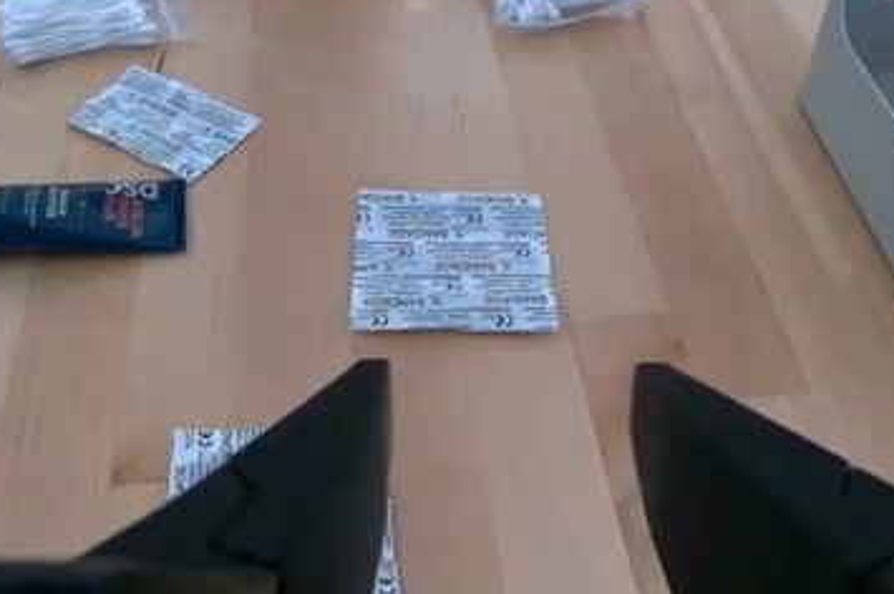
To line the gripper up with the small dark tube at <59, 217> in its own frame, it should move 183 millimeters to the left and 54 millimeters down.
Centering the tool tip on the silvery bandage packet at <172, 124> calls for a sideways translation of 154 millimeters to the left.
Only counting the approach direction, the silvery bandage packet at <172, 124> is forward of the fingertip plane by 334 millimeters.
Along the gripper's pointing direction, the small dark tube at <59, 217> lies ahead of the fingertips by 253 millimeters.
